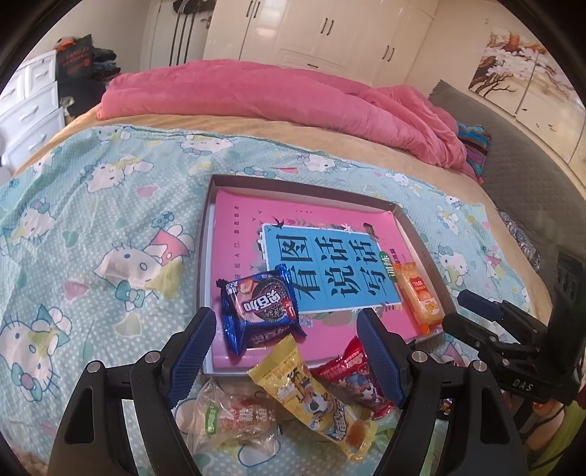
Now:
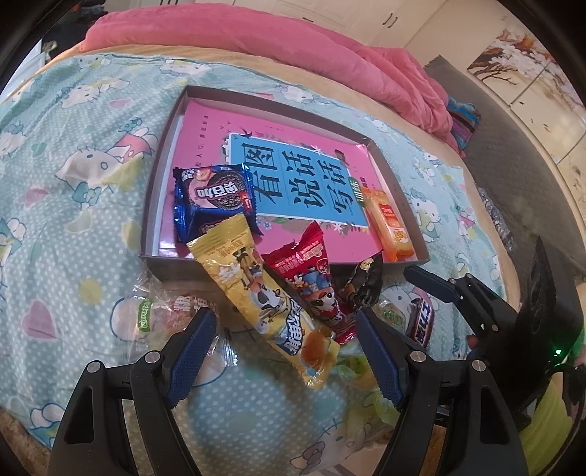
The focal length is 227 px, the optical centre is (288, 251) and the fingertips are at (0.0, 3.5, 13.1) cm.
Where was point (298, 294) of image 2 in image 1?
[342, 391]
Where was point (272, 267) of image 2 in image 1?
[319, 375]
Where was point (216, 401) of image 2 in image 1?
[271, 474]
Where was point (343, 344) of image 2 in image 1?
[381, 417]
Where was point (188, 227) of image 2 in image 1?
[240, 340]
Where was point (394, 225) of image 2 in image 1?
[425, 297]
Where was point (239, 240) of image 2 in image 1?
[290, 360]
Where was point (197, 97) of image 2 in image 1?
[225, 186]
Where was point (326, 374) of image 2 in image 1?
[366, 447]
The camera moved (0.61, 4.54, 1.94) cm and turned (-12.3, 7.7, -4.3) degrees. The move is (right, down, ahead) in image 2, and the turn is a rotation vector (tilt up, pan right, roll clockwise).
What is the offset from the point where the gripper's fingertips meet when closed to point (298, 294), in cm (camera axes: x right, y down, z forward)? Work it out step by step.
In image 1: (342, 391)
Lens distortion: too large to triangulate
Depth ≈ 14.3 cm
Right of the camera = (x − centre x) × depth / focal length = (298 − 288) × 14.3 / 227 = 0.6 cm
Down from the camera = (y − centre y) × depth / focal length = (294 − 251) × 14.3 / 227 = 2.7 cm
From the fingertips = (right, down, depth) − fingertips = (0.6, 2.7, 14.3) − (0.0, 3.5, 13.1) = (0.6, -0.8, 1.2) cm
If I closed now, would that point be between the fingertips? maybe
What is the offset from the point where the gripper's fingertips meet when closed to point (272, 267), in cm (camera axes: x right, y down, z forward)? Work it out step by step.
In image 1: (319, 375)
Lens distortion: too large to triangulate
Depth ≈ 13.6 cm
Right of the camera = (x − centre x) × depth / focal length = (272 − 288) × 13.6 / 227 = -1.0 cm
Down from the camera = (y − centre y) × depth / focal length = (267 − 251) × 13.6 / 227 = 1.0 cm
From the fingertips = (right, down, depth) − fingertips = (-1.0, 1.0, 13.6) − (0.0, 3.5, 13.1) = (-1.0, -2.5, 0.5) cm
If I closed now, would that point be between the fingertips? no
